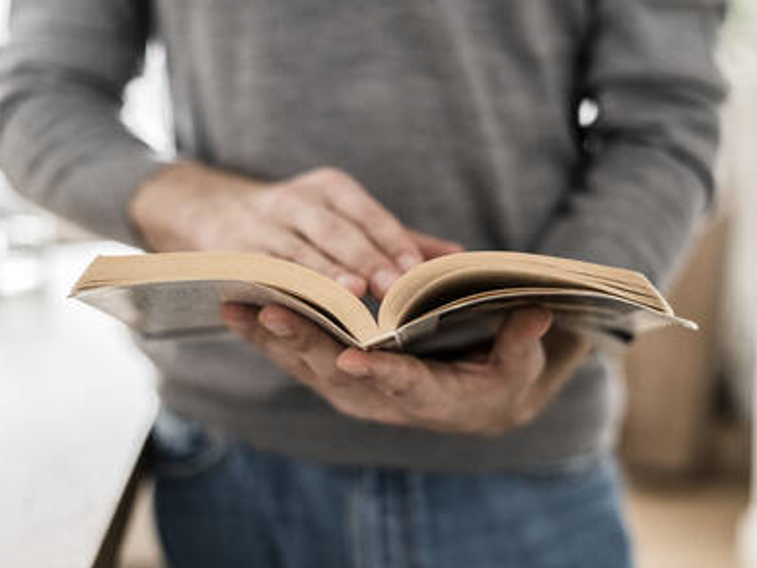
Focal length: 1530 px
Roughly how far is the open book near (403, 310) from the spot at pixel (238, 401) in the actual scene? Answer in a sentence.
The spot at pixel (238, 401) lies at a distance from the open book near (403, 310) of about 25.7 cm.
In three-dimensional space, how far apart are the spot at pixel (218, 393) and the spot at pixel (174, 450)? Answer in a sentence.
The spot at pixel (218, 393) and the spot at pixel (174, 450) are 5.2 cm apart.
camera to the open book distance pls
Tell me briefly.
The scene depth at the open book is 58.2 cm.
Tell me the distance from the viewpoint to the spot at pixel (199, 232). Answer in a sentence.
The camera sees the spot at pixel (199, 232) at a depth of 70.4 cm.
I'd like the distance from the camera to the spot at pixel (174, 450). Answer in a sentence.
Looking through the camera, the spot at pixel (174, 450) is about 85.2 cm away.
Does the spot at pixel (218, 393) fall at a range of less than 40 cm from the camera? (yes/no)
No.
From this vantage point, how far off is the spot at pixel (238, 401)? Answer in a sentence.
Along the camera's viewing axis, the spot at pixel (238, 401) is 81.8 cm out.
